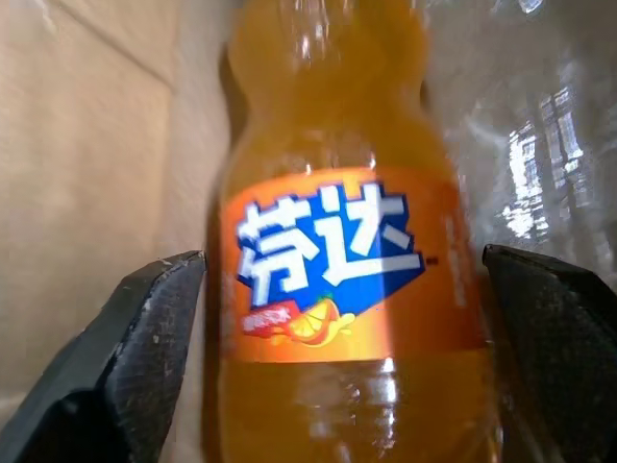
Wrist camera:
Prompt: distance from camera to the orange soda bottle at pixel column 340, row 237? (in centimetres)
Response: 8.3 centimetres.

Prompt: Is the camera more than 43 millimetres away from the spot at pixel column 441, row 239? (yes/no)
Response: Yes.

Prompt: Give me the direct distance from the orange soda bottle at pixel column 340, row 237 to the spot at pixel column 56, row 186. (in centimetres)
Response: 6.3 centimetres.

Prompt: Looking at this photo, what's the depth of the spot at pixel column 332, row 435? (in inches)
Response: 3.1 inches.

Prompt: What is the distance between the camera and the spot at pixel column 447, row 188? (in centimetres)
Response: 9.1 centimetres.

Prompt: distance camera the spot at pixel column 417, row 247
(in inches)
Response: 3.3 inches.

